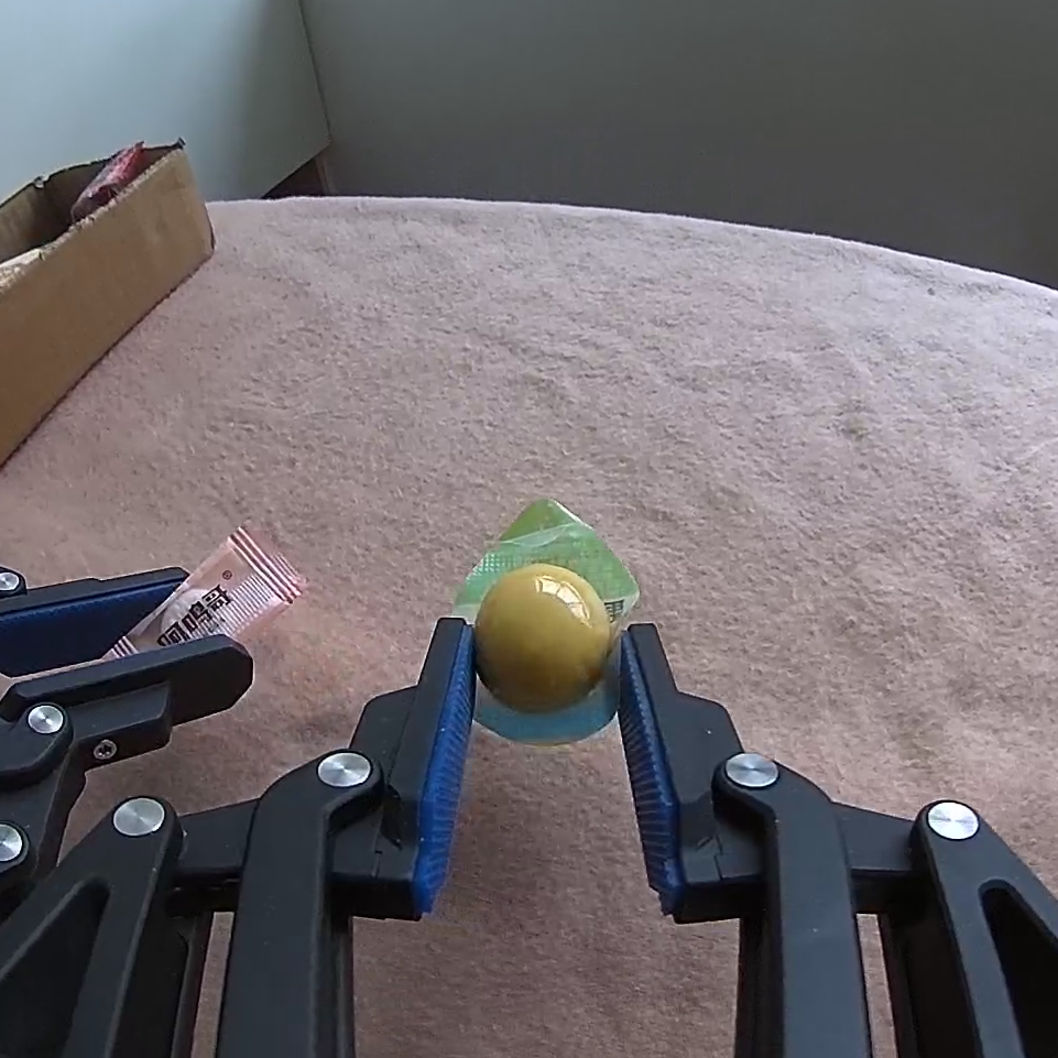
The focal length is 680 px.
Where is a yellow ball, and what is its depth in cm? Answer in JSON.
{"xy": [543, 635], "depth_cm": 11.4}
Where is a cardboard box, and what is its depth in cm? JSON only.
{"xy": [17, 357], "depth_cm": 21.4}
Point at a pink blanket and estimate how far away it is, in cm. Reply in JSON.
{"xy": [1002, 545], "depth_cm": 16.1}
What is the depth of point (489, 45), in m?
0.626
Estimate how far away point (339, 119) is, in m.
0.745
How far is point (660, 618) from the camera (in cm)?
16.1
